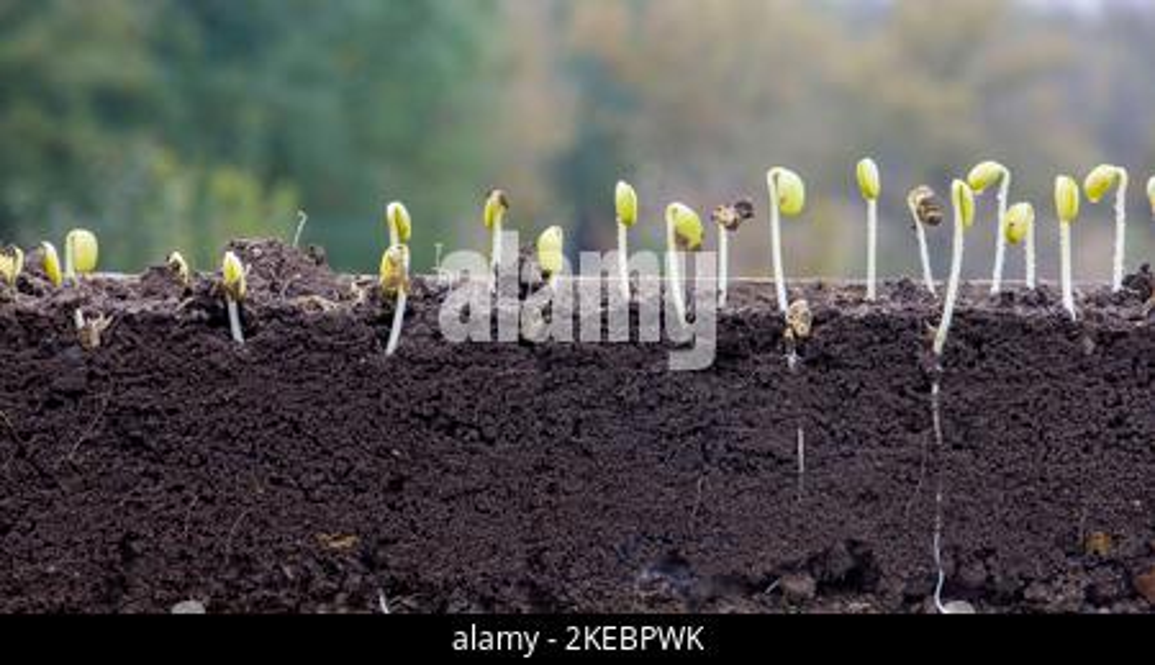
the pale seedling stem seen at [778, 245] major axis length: 4 cm
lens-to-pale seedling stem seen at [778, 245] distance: 77 cm
